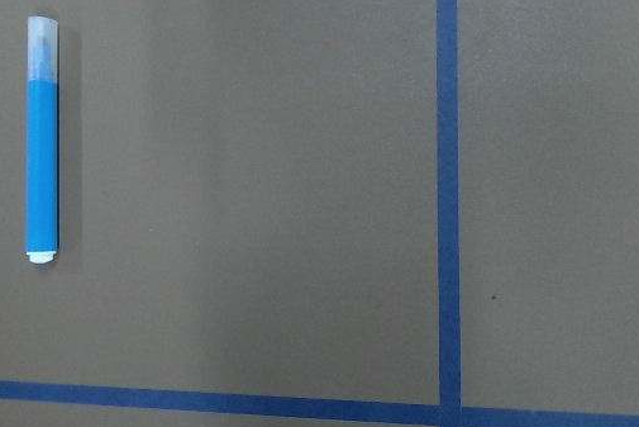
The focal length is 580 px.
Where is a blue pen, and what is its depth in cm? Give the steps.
Location: (44, 143)
Endpoints: (42, 17), (42, 264)
Span in the image = 264 - 17 = 247 px
Real span ≈ 13.5 cm
Depth = focal length · real span / span in the image = 580 · 13.5 / 247 = 31.7 cm
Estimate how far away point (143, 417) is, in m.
0.309
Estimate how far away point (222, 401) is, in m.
0.302
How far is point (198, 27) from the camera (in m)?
0.316
